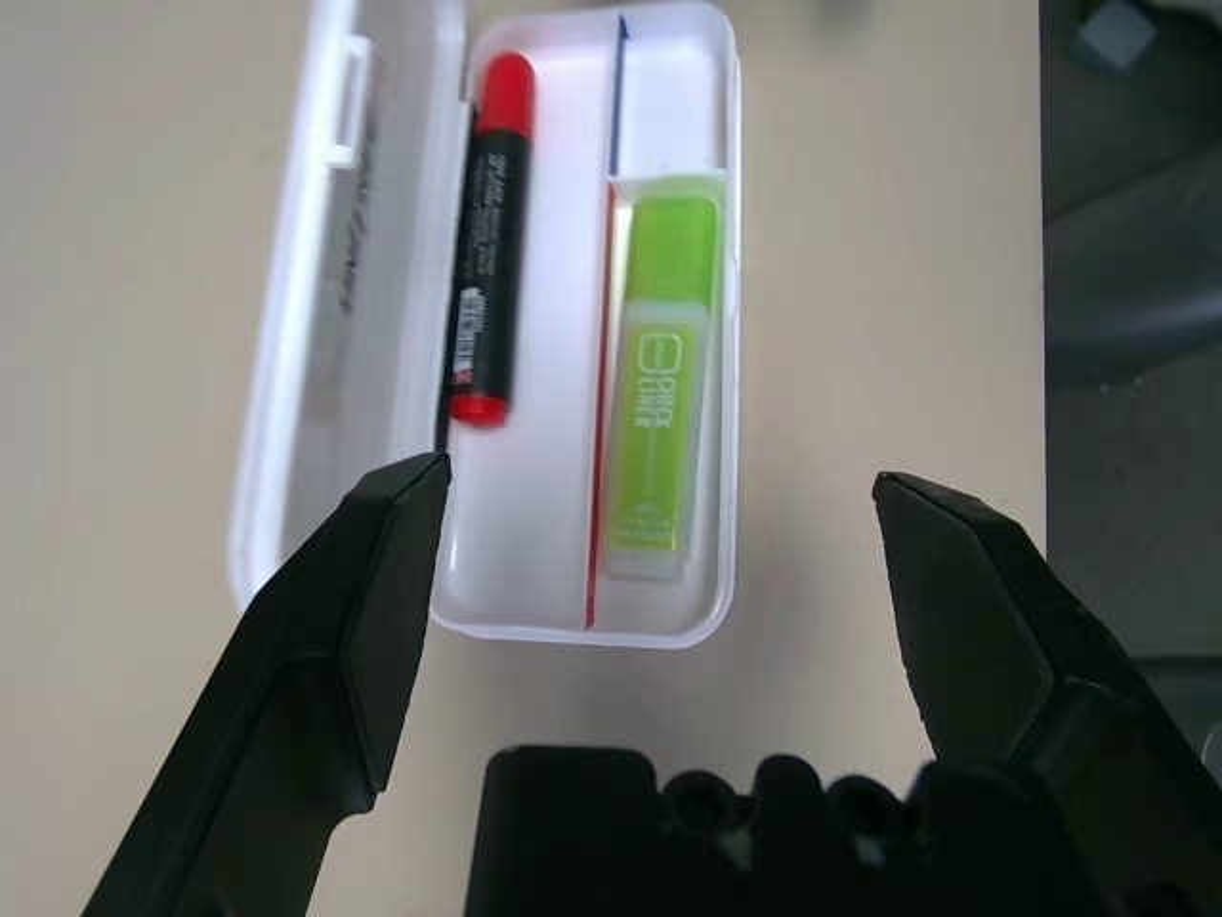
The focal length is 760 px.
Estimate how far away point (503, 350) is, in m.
0.225
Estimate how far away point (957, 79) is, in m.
0.230
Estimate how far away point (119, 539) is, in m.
0.245
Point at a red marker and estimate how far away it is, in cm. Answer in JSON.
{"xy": [482, 310], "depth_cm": 22.5}
